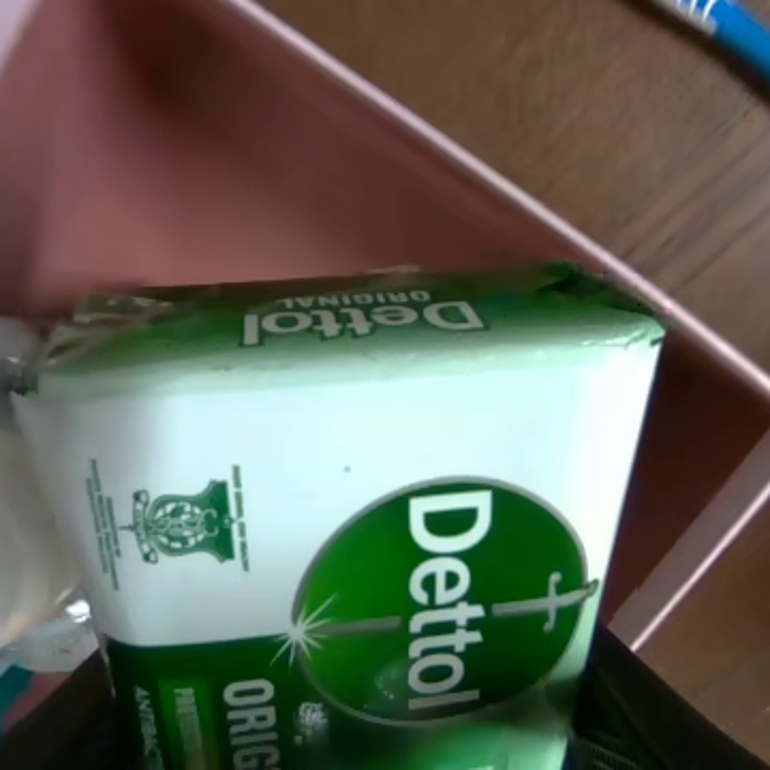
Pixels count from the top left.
What's the straight-line gap from fingertip to the green soap bar at (366, 533)?
(a) 7.9 cm
(b) 3.9 cm
Answer: (b) 3.9 cm
